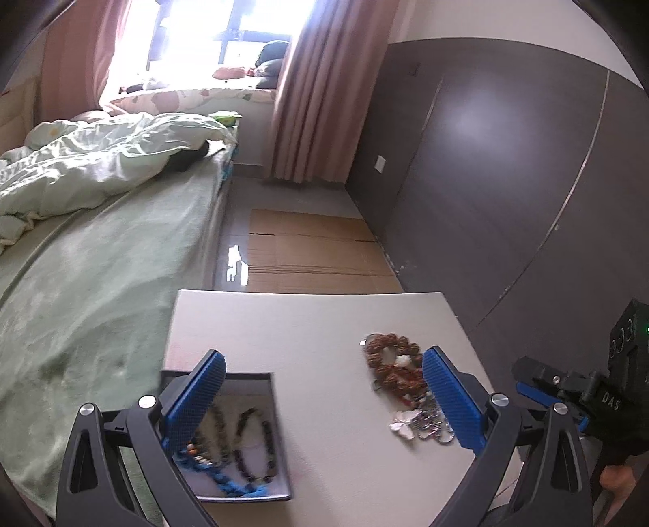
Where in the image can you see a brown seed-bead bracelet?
(391, 363)

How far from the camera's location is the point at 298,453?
8.03 inches

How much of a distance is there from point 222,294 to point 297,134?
1381 mm

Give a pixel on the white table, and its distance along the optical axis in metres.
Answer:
[316, 324], 0.331 metres

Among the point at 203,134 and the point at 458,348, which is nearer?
the point at 458,348

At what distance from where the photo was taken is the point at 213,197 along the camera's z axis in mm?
649

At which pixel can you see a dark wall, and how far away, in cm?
(506, 182), 57.4 cm

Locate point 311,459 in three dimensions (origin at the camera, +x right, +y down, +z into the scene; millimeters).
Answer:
(-14, 181, 202)

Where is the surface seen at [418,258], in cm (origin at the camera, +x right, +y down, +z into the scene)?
(40.6, -8.6, 102.7)

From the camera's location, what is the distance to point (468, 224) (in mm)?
748

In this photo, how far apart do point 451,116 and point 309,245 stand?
2.907 ft

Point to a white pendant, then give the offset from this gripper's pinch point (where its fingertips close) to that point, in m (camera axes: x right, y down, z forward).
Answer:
(405, 427), offset (0.094, 0.139, 0.111)

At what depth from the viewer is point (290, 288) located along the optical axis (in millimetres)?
977

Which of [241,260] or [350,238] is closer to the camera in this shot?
[241,260]

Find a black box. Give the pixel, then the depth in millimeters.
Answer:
(280, 442), 165 millimeters

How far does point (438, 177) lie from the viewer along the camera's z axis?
0.88m

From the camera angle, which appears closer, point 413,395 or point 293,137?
point 413,395

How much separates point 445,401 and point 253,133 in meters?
1.75

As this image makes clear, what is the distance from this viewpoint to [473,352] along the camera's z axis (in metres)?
0.34

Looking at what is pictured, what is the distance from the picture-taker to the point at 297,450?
0.21m

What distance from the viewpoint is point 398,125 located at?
3.624 ft

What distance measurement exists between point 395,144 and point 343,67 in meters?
0.62

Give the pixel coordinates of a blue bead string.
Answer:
[219,478]
